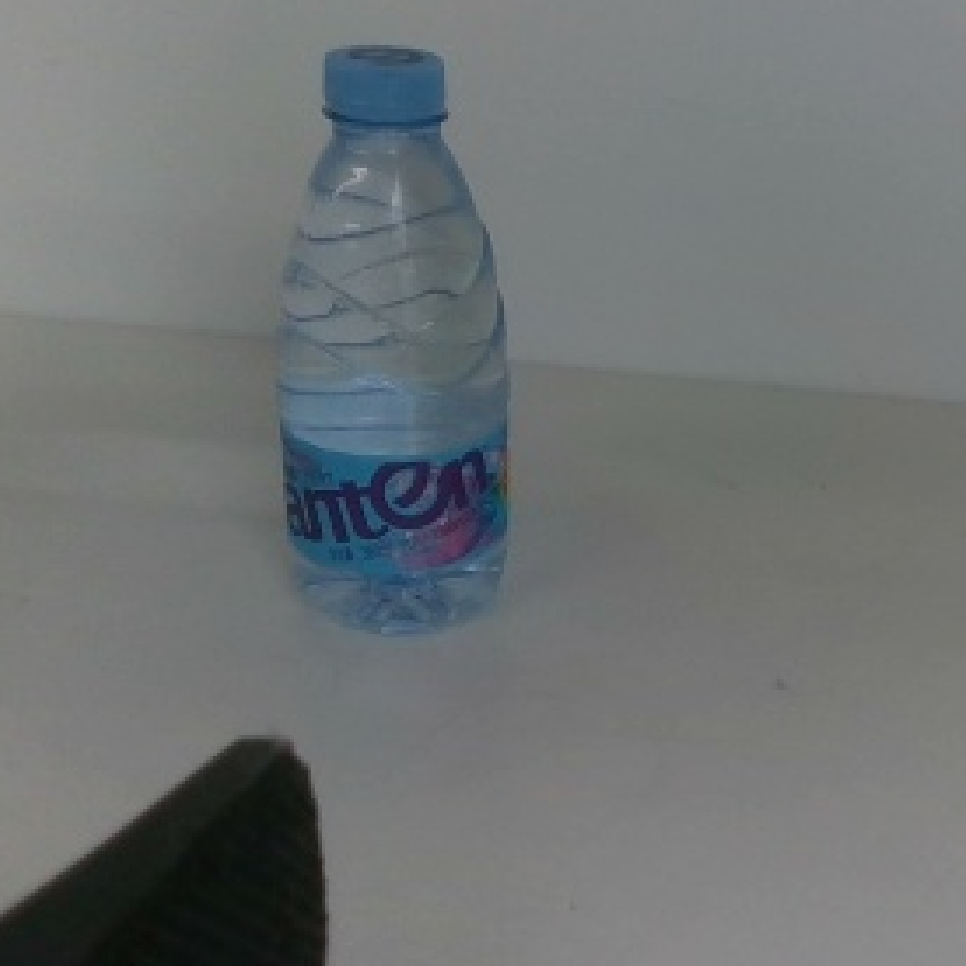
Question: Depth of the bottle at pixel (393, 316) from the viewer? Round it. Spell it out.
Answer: Seventeen inches

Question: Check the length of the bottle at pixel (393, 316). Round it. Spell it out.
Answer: Seven inches

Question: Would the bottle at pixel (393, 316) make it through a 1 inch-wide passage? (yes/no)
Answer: No

